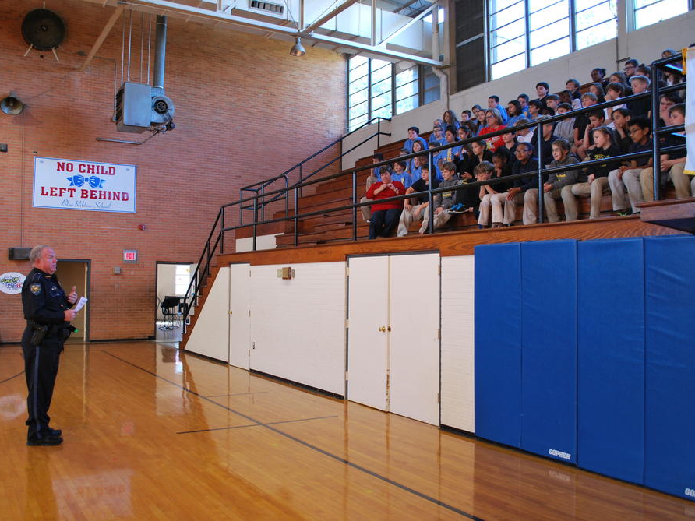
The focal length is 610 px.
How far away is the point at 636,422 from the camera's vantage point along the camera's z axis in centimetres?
463

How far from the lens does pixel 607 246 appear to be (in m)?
4.90

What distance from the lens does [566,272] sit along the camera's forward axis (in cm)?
520

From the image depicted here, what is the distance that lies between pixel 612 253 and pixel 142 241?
1279 centimetres

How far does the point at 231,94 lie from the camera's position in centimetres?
1666

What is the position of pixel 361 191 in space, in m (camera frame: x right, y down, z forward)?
(0.31, -1.49, 13.22)

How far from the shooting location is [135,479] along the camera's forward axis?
474 centimetres

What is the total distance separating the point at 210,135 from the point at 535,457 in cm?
1314

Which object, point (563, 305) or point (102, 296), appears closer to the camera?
point (563, 305)

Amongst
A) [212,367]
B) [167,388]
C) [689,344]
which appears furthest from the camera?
[212,367]

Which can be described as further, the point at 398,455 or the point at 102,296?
the point at 102,296

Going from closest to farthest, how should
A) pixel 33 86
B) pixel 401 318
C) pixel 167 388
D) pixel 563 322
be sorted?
1. pixel 563 322
2. pixel 401 318
3. pixel 167 388
4. pixel 33 86

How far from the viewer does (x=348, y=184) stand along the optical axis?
46.9 ft

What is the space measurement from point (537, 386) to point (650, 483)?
1152mm

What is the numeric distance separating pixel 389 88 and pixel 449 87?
9.33 ft

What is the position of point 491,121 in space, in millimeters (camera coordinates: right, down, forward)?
(1947, -1891, 8378)

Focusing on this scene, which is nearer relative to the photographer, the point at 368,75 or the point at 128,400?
the point at 128,400

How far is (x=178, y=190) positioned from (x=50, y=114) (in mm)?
3450

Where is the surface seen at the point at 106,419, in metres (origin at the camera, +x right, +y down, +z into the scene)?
(-2.68, 1.76, 6.77)

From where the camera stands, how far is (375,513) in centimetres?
407

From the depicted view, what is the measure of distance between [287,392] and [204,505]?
450cm

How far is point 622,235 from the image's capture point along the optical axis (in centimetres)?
483

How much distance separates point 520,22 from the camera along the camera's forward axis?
12991 mm
